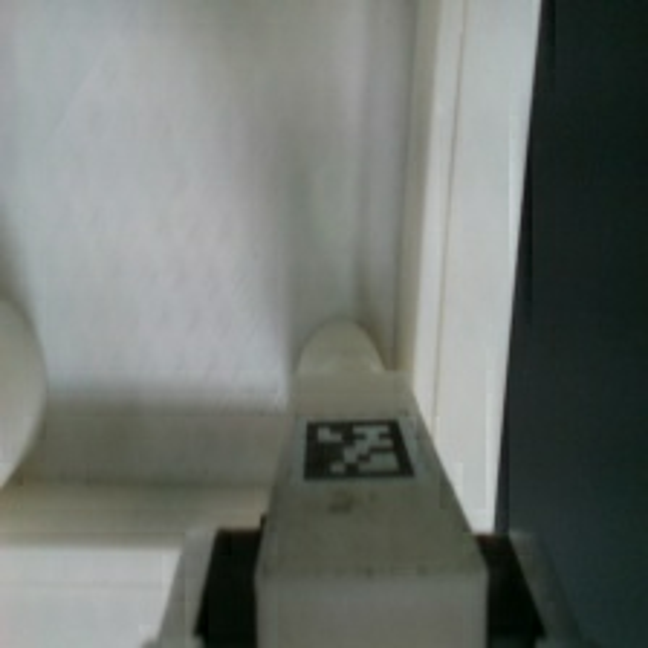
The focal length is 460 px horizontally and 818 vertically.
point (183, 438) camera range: 0.154 meters
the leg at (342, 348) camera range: 0.139 meters
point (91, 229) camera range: 0.144 meters
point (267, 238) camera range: 0.149 meters
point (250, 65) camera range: 0.142 meters
